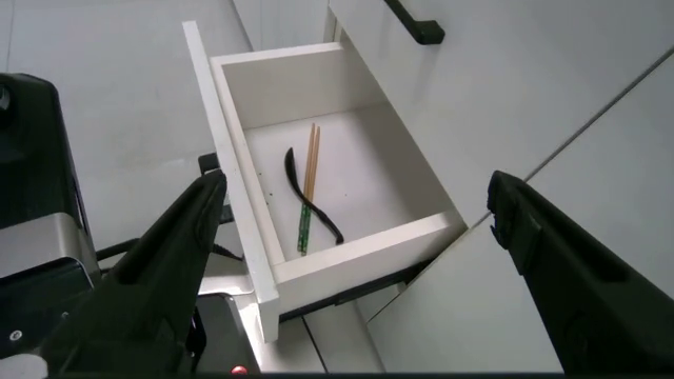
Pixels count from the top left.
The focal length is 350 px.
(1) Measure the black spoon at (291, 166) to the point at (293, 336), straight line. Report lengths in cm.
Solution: 26.4 cm
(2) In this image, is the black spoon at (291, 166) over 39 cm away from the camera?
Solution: yep
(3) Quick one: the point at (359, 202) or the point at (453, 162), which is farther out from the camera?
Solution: the point at (359, 202)
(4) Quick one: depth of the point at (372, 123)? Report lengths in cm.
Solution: 57.9 cm
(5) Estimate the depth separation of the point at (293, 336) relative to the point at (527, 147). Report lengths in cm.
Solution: 28.9 cm
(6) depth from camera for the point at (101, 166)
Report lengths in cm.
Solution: 92.3 cm
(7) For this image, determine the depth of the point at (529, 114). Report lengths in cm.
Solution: 23.6 cm
